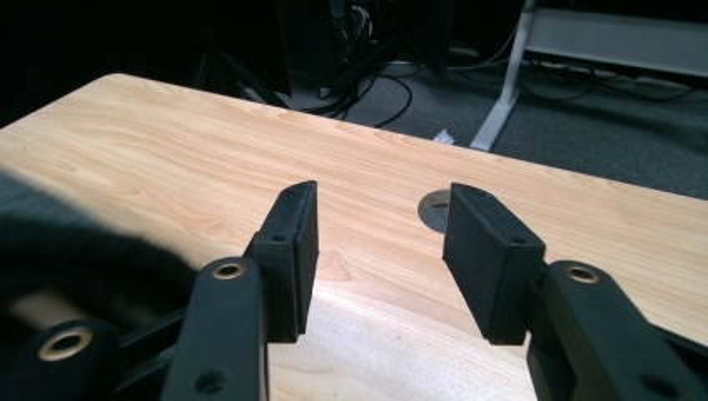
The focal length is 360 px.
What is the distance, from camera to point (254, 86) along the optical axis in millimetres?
1414

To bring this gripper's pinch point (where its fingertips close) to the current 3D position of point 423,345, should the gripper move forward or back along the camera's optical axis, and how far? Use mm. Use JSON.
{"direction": "forward", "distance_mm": 107}

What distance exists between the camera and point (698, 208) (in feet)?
0.896

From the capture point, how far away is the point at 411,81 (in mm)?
1727

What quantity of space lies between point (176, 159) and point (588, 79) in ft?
5.947

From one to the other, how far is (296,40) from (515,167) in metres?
1.351

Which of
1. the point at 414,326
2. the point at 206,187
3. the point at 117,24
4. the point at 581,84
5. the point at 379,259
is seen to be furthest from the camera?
the point at 581,84

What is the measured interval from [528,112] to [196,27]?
132.7 cm

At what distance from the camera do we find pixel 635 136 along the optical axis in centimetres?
131.2

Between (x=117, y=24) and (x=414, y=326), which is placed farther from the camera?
(x=117, y=24)

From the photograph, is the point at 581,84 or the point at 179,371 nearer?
the point at 179,371

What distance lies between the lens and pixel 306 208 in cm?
8.9

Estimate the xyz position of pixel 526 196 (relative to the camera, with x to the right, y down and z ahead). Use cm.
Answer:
(14.3, -0.3, 29.8)

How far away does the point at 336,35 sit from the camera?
1.520 metres

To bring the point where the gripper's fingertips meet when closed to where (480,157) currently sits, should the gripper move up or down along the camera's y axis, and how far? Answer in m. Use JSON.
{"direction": "up", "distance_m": 0.046}

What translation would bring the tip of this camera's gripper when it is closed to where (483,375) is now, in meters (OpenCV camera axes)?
(0.065, 0.093, 0.092)

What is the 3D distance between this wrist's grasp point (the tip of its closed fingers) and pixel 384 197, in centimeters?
20.0

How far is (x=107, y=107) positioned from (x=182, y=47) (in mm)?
1095

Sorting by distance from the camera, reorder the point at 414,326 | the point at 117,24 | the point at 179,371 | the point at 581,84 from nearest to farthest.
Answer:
the point at 179,371 → the point at 414,326 → the point at 117,24 → the point at 581,84

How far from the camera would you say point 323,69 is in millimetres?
1530

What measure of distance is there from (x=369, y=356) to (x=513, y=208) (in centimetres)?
16.4

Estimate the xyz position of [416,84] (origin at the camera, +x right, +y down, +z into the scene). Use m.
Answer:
(0.297, -0.545, 1.706)

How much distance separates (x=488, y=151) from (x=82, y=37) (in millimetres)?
1369

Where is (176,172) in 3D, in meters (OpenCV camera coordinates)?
(-0.177, -0.027, 0.361)

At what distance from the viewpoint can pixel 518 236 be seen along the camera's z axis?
0.248 feet

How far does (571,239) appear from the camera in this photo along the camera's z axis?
10.38 inches

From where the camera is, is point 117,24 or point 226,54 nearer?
point 117,24
